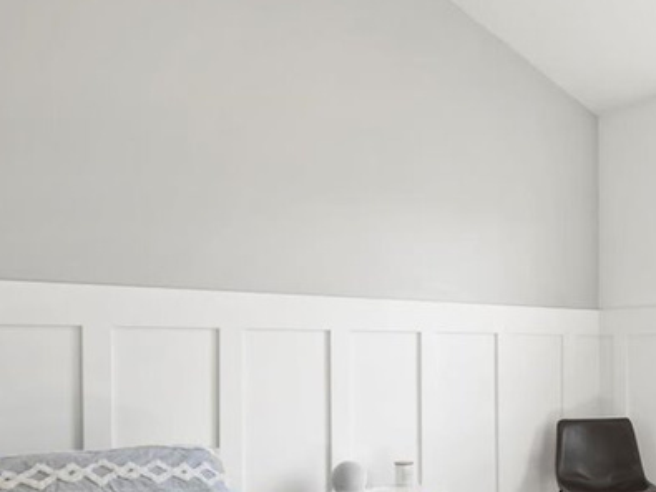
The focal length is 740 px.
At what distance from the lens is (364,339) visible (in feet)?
10.8

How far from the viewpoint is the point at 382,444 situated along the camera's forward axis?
3257 mm

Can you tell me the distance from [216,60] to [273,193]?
53 centimetres

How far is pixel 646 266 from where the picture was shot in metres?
3.77

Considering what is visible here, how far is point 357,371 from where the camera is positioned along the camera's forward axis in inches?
128

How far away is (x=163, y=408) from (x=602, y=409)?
2400 millimetres

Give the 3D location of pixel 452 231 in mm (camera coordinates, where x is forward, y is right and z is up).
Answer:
(3640, 617, 63)

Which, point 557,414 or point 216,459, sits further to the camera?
point 557,414

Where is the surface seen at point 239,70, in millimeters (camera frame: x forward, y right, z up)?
(3242, -307, 664)

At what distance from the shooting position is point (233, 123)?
3194 mm

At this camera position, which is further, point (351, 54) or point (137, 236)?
point (351, 54)

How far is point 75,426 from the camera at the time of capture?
272cm

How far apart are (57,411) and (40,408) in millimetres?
50

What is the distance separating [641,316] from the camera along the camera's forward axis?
3.75 meters

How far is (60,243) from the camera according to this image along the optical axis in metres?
2.85

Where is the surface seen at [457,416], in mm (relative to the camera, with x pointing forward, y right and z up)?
(3476, 622, -819)

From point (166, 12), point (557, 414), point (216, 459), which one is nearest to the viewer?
point (216, 459)

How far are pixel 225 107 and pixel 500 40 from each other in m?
1.56

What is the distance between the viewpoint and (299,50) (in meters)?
3.39

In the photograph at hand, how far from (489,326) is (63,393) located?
6.25 feet

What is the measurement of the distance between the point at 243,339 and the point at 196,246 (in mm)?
390

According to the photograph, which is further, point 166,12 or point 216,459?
point 166,12

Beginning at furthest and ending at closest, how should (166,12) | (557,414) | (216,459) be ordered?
(557,414)
(166,12)
(216,459)
